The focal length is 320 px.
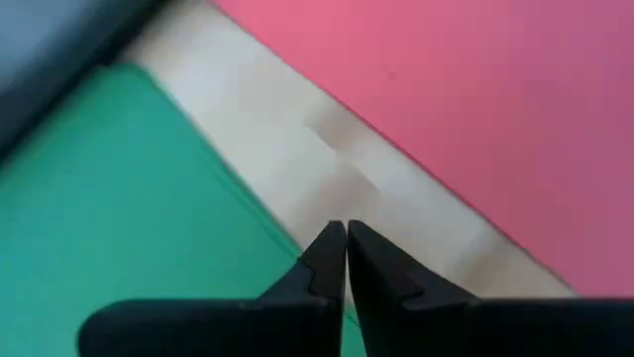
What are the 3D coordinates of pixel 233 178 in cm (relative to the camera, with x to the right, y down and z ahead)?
(-4.1, -0.2, 15.3)

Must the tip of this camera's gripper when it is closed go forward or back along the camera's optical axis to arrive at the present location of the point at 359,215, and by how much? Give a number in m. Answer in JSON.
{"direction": "forward", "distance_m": 0.033}

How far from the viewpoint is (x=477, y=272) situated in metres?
0.132

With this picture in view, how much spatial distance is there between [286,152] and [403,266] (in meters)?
0.093

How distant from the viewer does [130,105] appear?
16.6 cm

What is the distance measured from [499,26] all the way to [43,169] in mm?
239

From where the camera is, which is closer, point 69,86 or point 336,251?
point 336,251

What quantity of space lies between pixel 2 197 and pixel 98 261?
68 mm

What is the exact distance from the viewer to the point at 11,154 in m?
0.170

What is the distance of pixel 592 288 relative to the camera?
12.5 cm

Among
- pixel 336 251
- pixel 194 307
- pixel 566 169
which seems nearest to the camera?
pixel 194 307

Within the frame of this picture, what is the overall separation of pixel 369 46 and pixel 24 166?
19.1 cm

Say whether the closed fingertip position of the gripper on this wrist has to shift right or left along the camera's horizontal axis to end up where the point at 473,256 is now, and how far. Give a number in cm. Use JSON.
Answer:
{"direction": "right", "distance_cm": 5.4}

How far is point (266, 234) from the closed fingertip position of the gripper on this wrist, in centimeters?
5.0

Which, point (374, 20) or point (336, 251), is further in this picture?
point (374, 20)

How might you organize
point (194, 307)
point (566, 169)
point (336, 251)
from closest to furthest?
point (194, 307) → point (336, 251) → point (566, 169)

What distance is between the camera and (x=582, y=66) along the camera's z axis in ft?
0.456

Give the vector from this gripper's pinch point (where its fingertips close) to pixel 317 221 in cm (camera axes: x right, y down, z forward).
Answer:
(-1.1, -0.1, 3.5)

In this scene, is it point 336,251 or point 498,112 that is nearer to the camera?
point 336,251

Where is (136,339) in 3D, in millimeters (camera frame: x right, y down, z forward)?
(-20, 17, 35)

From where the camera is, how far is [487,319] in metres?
0.035

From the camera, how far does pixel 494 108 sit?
0.141 metres

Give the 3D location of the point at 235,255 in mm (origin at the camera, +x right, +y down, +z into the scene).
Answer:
(-38, 34, 146)

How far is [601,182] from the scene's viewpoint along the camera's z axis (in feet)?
0.429

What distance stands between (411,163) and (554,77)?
7.3 cm

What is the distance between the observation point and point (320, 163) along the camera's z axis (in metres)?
0.148

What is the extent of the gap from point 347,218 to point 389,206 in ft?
0.064
